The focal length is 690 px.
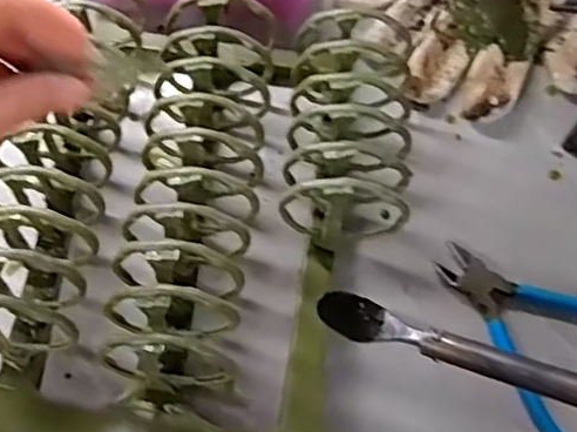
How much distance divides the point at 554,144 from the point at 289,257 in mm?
194

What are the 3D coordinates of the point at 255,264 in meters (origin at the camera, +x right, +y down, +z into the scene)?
(-0.022, 0.031, 0.439)

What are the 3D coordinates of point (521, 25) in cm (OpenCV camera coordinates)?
(15.7, -13.1, 51.1)

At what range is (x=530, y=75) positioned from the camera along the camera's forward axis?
1.659ft

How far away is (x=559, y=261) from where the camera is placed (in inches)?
18.39

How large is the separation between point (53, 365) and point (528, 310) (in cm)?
29.1

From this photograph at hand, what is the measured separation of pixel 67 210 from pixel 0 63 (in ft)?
0.47

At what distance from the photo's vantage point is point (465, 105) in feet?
1.59

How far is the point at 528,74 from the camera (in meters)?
0.50

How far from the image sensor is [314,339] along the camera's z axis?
389 millimetres

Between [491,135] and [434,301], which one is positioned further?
[491,135]

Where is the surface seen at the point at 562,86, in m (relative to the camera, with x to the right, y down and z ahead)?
(0.180, -0.086, 0.498)

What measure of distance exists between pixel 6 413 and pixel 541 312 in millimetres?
322

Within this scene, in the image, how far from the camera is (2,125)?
259mm

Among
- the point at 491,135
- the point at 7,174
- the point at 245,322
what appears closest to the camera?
the point at 7,174

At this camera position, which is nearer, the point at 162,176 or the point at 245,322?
the point at 162,176

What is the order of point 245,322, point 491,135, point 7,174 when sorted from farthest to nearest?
point 491,135 > point 245,322 > point 7,174

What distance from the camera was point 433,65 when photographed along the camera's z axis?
1.607ft

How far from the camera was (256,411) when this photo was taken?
41.1cm

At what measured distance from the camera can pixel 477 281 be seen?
0.44 metres

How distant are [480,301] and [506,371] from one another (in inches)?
4.04

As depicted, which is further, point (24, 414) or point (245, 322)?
point (245, 322)

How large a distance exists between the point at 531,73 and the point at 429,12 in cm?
8.0
